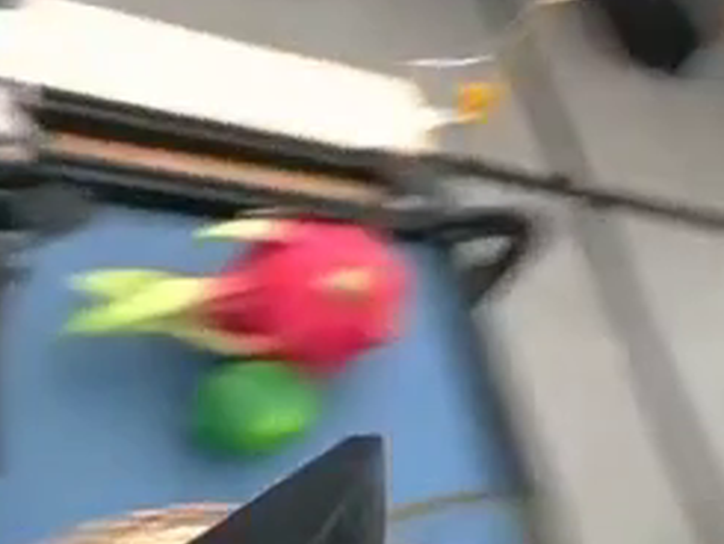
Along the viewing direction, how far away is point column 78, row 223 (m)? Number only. 0.391
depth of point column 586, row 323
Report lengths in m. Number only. 2.160
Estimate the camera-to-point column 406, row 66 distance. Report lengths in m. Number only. 2.529
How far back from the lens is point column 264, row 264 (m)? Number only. 0.527
